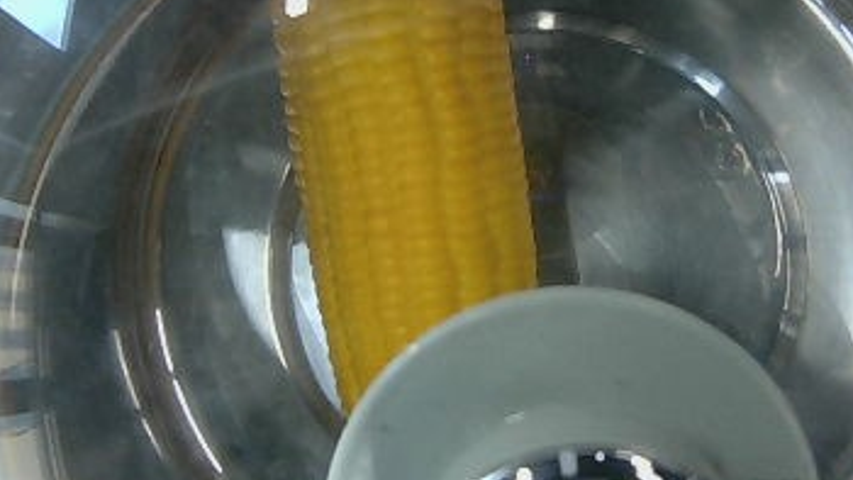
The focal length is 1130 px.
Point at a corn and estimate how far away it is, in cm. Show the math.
Position in the image: (396, 64)
Opposite edges: (295, 169), (520, 136)
Apparent size = sqrt((520 - 295)^2 + (169 - 136)^2) = 227 px
Actual size ≈ 4.8 cm
Distance = focal length * actual size / apparent size = 1130 * 4.8 / 227 = 23.9 cm
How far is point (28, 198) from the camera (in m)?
0.204
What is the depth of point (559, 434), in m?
0.150
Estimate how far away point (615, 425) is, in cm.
15.4
